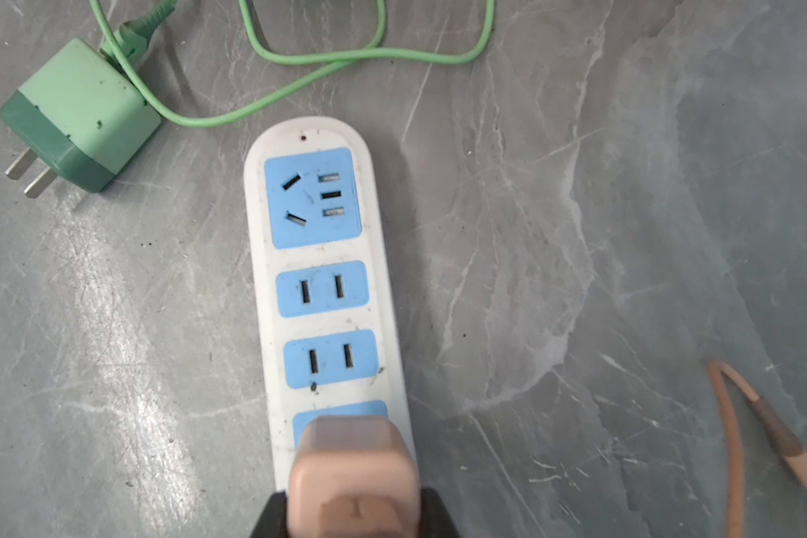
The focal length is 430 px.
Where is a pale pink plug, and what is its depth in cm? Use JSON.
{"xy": [354, 467], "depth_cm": 8.2}
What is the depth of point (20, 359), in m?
0.186
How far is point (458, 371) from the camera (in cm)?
18.5
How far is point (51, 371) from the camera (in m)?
0.185
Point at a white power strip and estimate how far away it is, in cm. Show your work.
Location: (327, 295)
Endpoints: (257, 308), (389, 289)
Apparent size = √((389 − 257)² + (308 − 289)²) = 133 px
True size ≈ 5.0 cm
Depth = focal length × true size ÷ apparent size = 430 × 5.0 ÷ 133 = 16.2 cm
